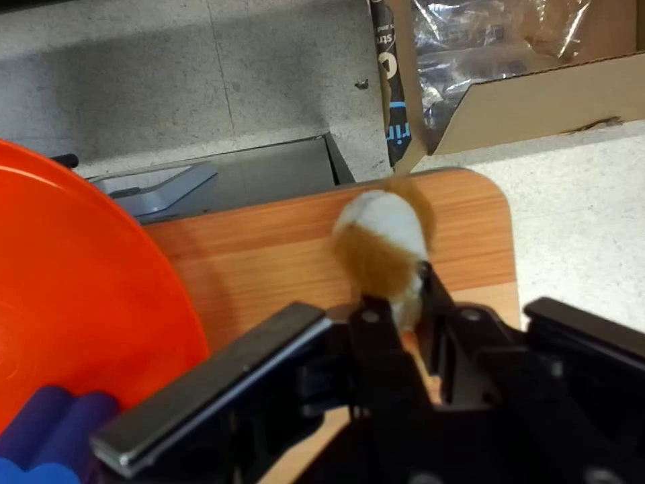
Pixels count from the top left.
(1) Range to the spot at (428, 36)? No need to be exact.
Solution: 638 millimeters
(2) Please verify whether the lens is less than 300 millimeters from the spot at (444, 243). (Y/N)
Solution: Y
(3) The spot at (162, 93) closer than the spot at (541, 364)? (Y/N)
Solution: N
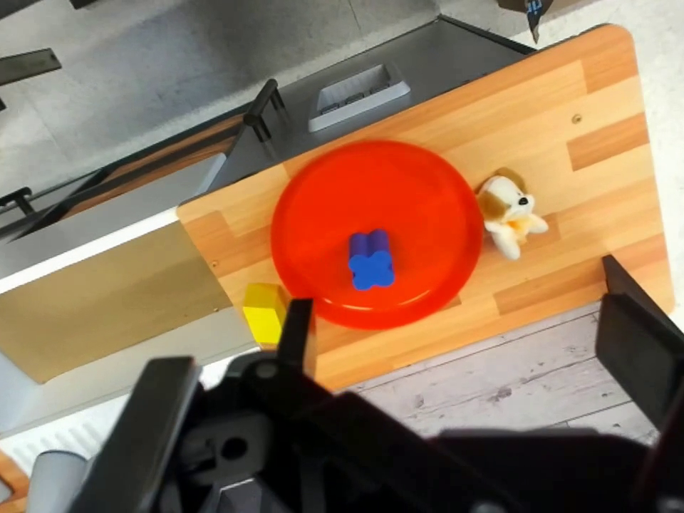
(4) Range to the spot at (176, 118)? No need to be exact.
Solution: 1032 millimeters
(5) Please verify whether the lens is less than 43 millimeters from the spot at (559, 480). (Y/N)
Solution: N
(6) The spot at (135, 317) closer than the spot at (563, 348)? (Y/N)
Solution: N
